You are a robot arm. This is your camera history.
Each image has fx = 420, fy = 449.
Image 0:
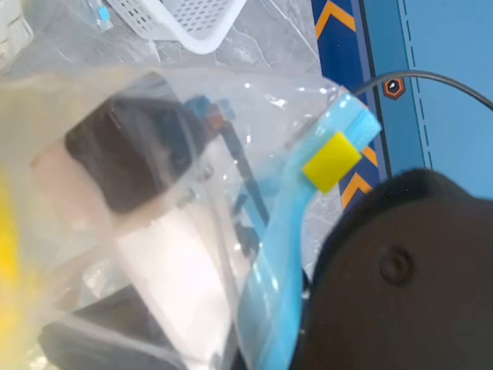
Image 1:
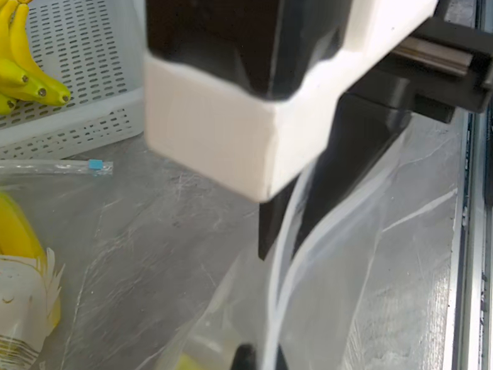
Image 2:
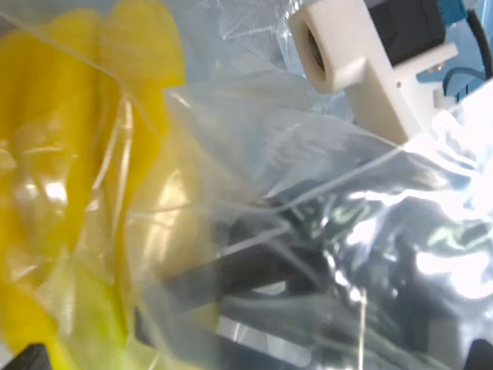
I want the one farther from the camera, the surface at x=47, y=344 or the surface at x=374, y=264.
The surface at x=47, y=344.
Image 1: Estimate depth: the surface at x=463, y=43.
132 mm.
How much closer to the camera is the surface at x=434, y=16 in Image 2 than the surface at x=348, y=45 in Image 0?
670 mm.
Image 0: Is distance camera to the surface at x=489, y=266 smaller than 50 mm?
Nope.
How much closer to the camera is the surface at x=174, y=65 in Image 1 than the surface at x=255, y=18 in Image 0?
577 mm.
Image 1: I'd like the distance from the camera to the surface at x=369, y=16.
78 mm.
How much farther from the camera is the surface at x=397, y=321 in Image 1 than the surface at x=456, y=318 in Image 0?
332 mm.
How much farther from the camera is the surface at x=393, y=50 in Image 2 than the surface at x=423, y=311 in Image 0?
58 mm.
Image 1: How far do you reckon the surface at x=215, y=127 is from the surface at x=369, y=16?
37 mm.
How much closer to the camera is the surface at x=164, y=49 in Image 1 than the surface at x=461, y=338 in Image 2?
55 mm.
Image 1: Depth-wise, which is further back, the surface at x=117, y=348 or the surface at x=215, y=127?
The surface at x=117, y=348.
